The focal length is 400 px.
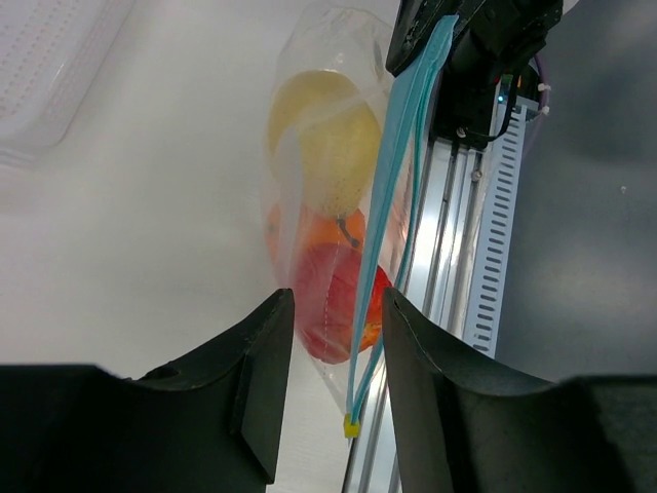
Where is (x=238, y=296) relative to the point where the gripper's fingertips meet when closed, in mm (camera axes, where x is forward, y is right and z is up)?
(249, -95, -30)

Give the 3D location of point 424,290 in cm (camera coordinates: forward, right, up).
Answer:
(43.1, 9.7, -4.6)

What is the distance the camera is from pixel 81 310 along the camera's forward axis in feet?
1.224

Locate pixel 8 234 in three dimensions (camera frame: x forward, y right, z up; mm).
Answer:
(376, -308, 12)

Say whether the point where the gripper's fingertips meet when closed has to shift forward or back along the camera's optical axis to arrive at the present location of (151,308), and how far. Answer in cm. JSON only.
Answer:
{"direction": "forward", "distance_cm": 23.4}

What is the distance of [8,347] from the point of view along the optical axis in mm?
358

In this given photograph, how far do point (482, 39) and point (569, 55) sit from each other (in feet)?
0.742

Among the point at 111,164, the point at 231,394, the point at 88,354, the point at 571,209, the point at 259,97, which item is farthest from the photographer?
the point at 571,209

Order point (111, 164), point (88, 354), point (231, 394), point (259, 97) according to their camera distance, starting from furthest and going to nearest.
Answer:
point (259, 97), point (111, 164), point (88, 354), point (231, 394)

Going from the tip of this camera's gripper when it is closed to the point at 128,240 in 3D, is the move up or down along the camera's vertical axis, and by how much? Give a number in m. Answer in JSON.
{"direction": "up", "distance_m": 0.025}

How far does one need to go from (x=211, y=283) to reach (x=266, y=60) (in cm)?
25.9

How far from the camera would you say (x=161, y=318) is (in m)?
0.383

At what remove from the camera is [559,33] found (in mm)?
533

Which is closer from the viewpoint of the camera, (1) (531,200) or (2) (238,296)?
(2) (238,296)

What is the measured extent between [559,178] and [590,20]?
24.9 centimetres

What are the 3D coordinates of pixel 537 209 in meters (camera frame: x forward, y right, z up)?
(0.472, 0.241, 0.045)

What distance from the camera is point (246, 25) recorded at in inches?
18.04

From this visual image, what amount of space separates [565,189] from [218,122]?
1.359 feet

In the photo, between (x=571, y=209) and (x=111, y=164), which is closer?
(x=111, y=164)

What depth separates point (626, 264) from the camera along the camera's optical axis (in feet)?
1.559

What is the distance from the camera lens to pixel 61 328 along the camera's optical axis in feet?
1.206

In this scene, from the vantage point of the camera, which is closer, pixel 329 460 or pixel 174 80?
pixel 329 460

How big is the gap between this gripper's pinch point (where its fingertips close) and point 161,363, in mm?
293

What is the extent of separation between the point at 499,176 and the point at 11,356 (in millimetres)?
532

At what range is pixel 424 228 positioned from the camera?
445 mm

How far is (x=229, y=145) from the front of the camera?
0.427 meters

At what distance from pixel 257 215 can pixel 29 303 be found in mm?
226
